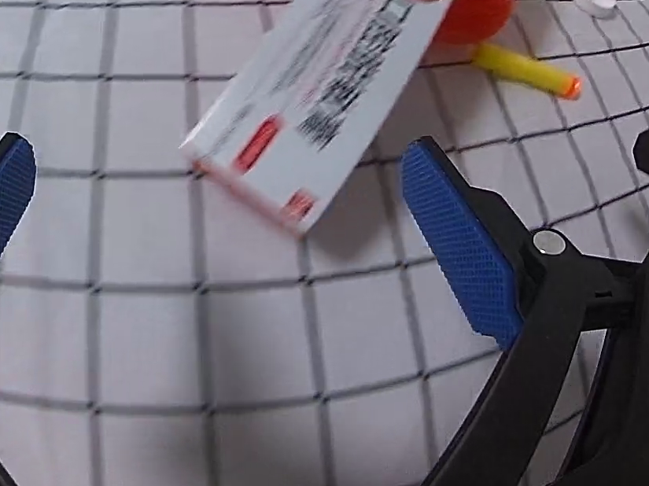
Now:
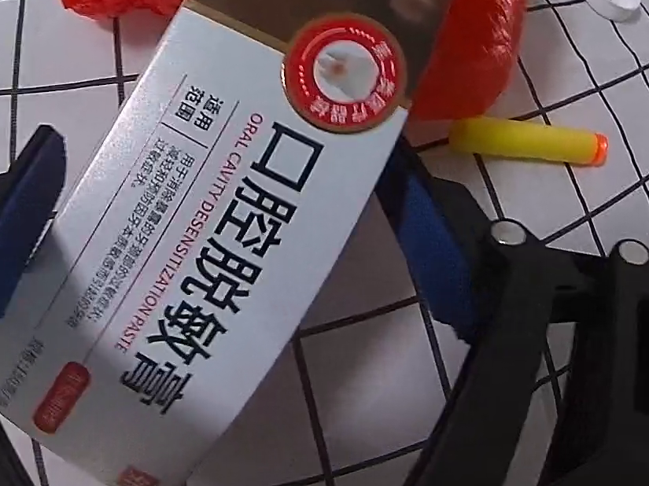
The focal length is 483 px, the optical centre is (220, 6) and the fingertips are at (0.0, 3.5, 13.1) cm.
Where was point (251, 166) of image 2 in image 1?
[377, 11]
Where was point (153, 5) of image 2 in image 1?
out of view
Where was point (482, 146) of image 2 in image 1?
[492, 65]
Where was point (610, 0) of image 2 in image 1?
[592, 2]
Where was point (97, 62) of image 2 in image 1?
out of view
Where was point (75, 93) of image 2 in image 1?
[230, 9]
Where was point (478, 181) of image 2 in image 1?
[490, 89]
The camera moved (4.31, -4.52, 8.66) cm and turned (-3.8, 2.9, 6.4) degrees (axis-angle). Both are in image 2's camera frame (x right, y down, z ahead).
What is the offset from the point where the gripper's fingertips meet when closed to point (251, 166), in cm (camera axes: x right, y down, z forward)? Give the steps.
Match in image 1: (377, 11)
Lens distortion: small
With the camera's turn undone = (377, 11) rotated by (3.8, -2.9, -6.4) degrees = (349, -37)
Shift in y = -37 - 166 = -203 px
Pixels from centre = -37 - 6 = -43 px
Depth = (focal length × move down - pixels from centre × move ahead) / shift = (483 × (-4.52) - (-43) × 8.66) / (-203) = (-2183.16 - (-372.38)) / (-203) = -1810.78 / (-203) = 8.9 cm
Right of the camera = (x - centre x) × depth / focal length = (251 - 220) × 8.9 / 483 = 0.6 cm
Down from the camera = (y - centre y) × depth / focal length = (166 - 6) × 8.9 / 483 = 2.9 cm
Offset = (right, down, depth) - fingertips = (0.6, 2.9, 8.9) - (0.0, 3.5, 13.1) = (0.6, -0.6, -4.2) cm
Between the fingers? maybe
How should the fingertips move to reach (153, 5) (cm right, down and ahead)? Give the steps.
Match in image 1: out of view, so can't triangulate
Depth by eye ≈ 15.3 cm
Right of the camera = (x - centre x) × depth / focal length = (153 - 220) × 15.3 / 483 = -2.1 cm
Down from the camera = (y - centre y) × depth / focal length = (5 - 6) × 15.3 / 483 = 0.0 cm
Offset = (right, down, depth) - fingertips = (-2.1, 0.0, 15.3) - (0.0, 3.5, 13.1) = (-2.1, -3.5, 2.2) cm
Between the fingers? no
